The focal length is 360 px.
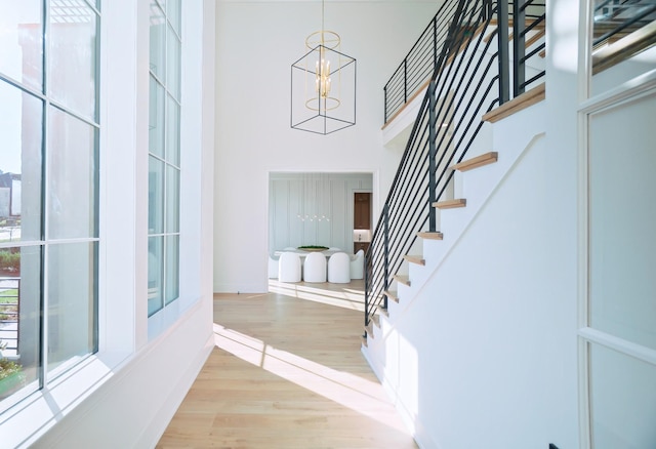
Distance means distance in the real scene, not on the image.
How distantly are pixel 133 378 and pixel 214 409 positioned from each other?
0.81m

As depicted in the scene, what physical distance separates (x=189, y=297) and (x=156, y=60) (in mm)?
1822

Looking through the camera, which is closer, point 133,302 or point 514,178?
point 514,178

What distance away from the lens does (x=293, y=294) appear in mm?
6277

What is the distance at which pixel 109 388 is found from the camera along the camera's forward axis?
1508mm

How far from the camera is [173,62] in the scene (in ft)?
9.20

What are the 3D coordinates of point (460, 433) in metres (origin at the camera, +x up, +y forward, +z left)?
(-0.93, 1.60, -0.59)

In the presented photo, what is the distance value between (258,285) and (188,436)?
4367 mm

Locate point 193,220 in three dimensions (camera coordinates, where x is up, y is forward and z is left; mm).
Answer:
(30, 3027, 1143)

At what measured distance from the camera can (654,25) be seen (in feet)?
1.92

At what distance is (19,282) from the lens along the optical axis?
123 centimetres

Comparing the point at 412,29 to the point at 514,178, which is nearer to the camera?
the point at 514,178

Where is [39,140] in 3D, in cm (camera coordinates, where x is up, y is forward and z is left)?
(31, 133, 107)

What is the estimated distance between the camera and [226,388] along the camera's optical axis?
2703mm

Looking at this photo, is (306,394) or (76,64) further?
(306,394)

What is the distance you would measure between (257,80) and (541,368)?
6.36 m

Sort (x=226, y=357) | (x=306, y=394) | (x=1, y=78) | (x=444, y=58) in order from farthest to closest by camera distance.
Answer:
(x=226, y=357) > (x=306, y=394) > (x=444, y=58) > (x=1, y=78)

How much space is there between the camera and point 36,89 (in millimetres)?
1302

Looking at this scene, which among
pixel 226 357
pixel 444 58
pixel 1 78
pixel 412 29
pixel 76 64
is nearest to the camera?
pixel 1 78

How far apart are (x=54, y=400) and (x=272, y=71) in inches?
241

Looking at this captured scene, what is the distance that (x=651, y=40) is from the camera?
595mm

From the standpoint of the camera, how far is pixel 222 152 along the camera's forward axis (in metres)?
6.38

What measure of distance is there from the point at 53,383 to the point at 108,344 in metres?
0.36
